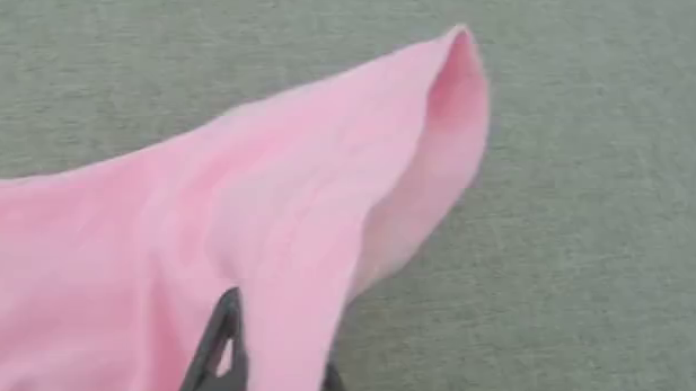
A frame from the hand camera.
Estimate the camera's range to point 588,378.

7.2 in

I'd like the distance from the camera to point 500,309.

7.3 in

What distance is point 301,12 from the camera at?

8.7 in

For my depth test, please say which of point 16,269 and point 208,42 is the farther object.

Point 208,42

